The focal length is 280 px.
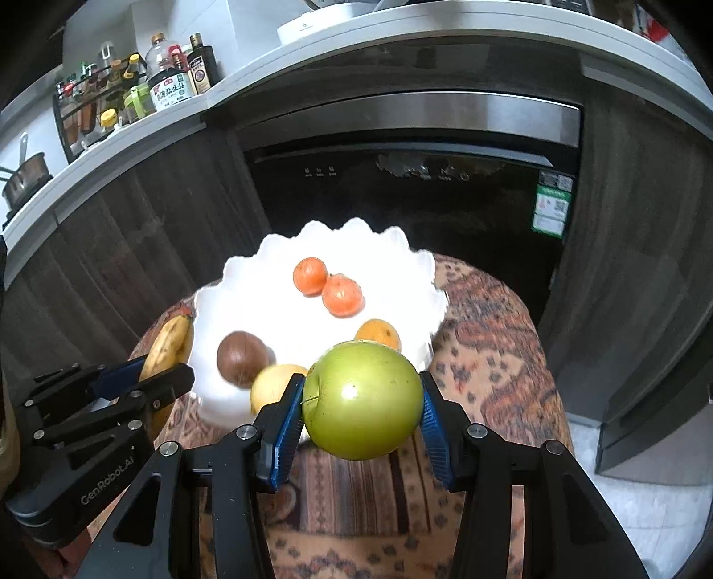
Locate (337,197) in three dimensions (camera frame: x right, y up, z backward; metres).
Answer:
(-0.041, 0.192, -0.457)

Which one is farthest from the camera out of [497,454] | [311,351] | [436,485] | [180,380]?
[311,351]

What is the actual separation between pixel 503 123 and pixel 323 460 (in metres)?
0.397

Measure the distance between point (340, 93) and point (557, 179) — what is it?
31.1 centimetres

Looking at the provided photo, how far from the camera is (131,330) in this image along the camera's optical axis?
0.414 meters

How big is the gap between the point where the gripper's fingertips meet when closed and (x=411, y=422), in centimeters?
4.5

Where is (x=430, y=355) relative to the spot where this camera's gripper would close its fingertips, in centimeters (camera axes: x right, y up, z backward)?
(4.9, 0.2, -5.9)

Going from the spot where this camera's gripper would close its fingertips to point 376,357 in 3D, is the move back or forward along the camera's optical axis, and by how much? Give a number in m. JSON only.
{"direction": "back", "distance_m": 0.035}

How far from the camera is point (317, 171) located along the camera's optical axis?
0.433 m

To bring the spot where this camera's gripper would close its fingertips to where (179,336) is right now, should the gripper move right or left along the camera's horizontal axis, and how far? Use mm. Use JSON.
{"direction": "left", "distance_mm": 113}

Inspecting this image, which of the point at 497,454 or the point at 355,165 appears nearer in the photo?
the point at 497,454

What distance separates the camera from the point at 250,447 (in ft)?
0.221

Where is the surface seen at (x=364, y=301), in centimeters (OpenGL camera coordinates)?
(0.5, 0.6, -32.1)

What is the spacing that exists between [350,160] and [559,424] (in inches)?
17.21

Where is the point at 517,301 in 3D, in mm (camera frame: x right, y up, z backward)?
(187, 6, -290)

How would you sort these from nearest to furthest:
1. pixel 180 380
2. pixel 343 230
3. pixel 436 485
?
pixel 180 380 → pixel 436 485 → pixel 343 230

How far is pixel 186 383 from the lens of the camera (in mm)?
140

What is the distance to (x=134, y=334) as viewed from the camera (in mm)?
422

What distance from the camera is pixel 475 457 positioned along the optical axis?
65 millimetres

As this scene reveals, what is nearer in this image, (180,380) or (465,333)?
(180,380)

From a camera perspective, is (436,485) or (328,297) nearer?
(436,485)

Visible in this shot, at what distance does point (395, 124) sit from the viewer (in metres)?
0.306

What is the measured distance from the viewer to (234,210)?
22.28 inches

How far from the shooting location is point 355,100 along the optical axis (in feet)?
0.991

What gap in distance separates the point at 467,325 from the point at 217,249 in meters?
0.545

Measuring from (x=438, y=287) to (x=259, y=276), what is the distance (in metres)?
0.235

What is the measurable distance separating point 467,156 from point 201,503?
465 mm
